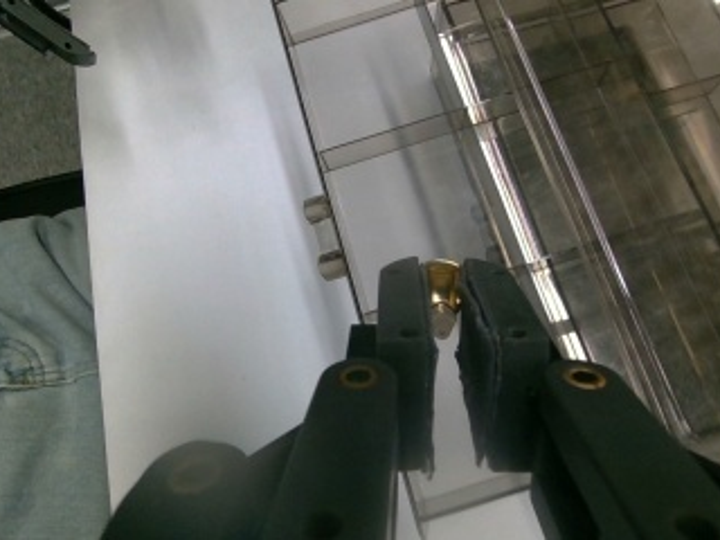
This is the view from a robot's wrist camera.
### What's the depth to pixel 356,383? I need it in centimetres. Reply in plain English.
The distance from the camera to pixel 356,383 comes out to 7.0 centimeters.

### Is the camera closer to pixel 266,430 than to pixel 34,329? True or false?
True.

### Report the depth value at pixel 131,160. I need it in centimetres. Reply in plain English.
Along the camera's viewing axis, pixel 131,160 is 31.3 centimeters out.

### Where along the depth axis is pixel 300,205, counting from the camera? I need it in centimetres. Reply in plain English.
The range from the camera to pixel 300,205 is 29.3 centimeters.

